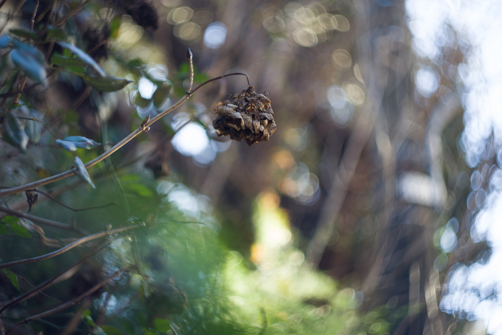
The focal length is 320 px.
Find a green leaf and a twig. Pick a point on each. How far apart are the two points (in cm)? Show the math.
Green leaf: at (104, 82), depth ≈ 27.6 cm
Twig: at (191, 69), depth ≈ 25.9 cm
Difference across the image ≈ 7.8 cm
Depth difference = 27.6 - 25.9 = 1.7 cm
Total distance = √(difference across the image² + depth difference²) = √(7.8² + 1.7²) = 8.0 cm
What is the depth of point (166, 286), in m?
0.358
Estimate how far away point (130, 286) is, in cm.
38.1
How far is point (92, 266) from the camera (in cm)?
37.2
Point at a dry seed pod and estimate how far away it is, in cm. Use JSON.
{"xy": [245, 117], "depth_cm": 26.6}
